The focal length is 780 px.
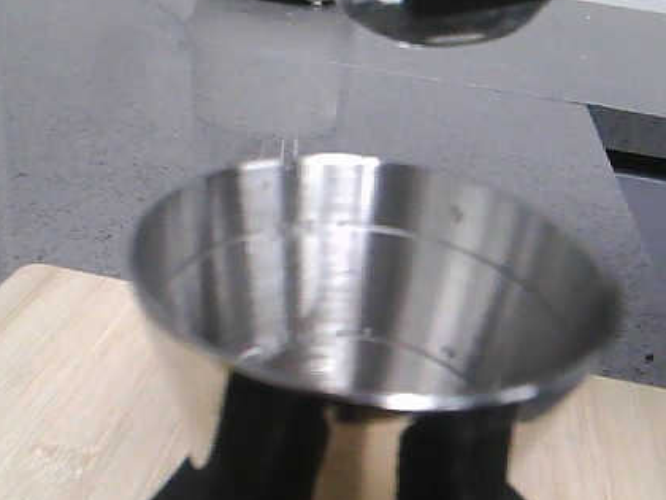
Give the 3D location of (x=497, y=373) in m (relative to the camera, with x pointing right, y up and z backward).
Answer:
(0.021, -0.015, -0.098)

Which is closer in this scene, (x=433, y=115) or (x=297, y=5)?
(x=433, y=115)

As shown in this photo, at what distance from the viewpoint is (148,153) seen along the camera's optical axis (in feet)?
1.64

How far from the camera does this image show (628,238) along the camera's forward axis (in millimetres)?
475

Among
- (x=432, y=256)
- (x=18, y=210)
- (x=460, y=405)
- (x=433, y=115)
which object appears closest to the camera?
(x=460, y=405)

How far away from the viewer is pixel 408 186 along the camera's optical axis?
0.10m

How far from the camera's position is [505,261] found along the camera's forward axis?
0.10 m

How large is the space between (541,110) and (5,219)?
0.47 m

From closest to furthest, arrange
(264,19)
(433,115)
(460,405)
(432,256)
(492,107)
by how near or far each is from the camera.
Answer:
(460,405) < (432,256) < (433,115) < (492,107) < (264,19)

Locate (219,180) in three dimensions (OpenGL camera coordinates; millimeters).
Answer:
(-13, 8, -87)

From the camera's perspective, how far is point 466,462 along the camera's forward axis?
0.07 meters

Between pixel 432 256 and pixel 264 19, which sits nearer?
pixel 432 256

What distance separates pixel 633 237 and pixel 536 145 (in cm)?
15.0

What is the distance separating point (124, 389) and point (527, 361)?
0.21 m

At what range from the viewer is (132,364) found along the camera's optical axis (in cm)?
28.5

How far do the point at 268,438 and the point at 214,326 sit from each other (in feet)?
0.10

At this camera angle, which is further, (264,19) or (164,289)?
(264,19)

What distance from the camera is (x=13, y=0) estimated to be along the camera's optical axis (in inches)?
31.16

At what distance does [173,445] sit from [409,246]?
0.564ft

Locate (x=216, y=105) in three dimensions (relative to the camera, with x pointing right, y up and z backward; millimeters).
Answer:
(-89, 110, -598)

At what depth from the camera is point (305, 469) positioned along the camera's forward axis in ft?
0.20

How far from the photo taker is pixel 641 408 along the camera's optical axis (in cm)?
29.6
